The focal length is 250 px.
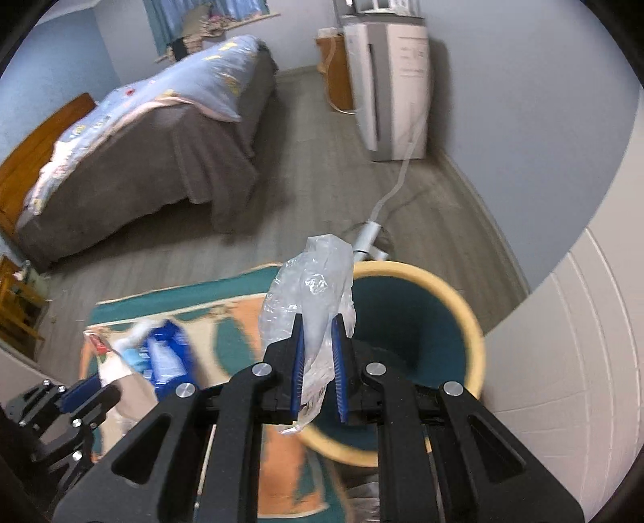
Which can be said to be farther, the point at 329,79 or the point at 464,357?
the point at 329,79

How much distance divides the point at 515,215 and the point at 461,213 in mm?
239

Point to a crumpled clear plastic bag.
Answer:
(310, 290)

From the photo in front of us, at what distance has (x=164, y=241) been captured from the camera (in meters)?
0.87

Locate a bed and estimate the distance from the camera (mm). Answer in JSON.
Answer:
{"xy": [161, 133], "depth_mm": 553}

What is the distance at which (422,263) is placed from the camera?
2.050 feet

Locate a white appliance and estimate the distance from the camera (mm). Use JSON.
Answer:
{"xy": [394, 89], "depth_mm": 665}

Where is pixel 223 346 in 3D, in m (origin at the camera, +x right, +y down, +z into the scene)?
(-0.138, 0.121, 0.329)

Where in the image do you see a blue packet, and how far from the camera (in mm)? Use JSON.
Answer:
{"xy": [169, 354], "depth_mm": 284}

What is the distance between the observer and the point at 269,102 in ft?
5.44

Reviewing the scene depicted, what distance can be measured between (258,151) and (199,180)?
0.57 m

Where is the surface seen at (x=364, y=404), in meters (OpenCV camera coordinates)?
(0.014, 0.042, 0.064)

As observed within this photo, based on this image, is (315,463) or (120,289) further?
(120,289)

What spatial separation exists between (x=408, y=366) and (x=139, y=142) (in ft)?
3.20

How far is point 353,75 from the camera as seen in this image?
835mm

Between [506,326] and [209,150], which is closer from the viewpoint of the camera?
[506,326]

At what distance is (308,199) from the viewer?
2.789ft

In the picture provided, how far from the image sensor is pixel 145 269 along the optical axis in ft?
2.62

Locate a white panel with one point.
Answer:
(563, 342)

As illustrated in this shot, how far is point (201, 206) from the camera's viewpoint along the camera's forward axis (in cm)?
94.9

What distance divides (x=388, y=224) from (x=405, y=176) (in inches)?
10.58

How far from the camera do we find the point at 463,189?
2.309 feet
